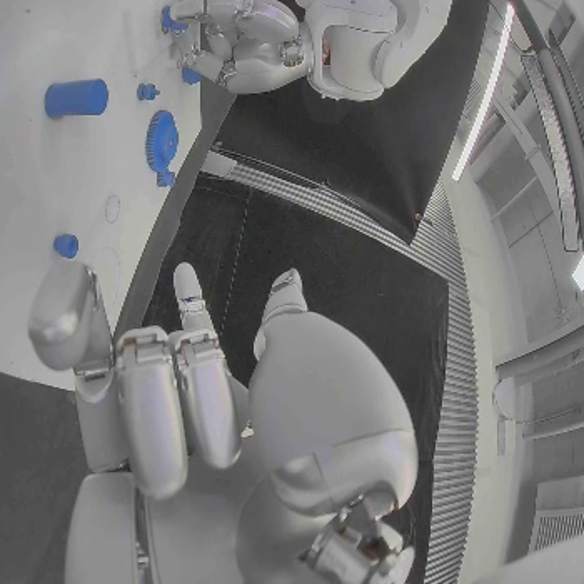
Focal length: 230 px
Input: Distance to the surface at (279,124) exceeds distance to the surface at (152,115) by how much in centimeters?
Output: roughly 74.3 cm
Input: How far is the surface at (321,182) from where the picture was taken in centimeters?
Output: roughly 108.1 cm
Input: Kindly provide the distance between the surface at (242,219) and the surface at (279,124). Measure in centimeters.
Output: roughly 43.0 cm
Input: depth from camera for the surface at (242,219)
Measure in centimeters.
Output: roughly 85.0 cm
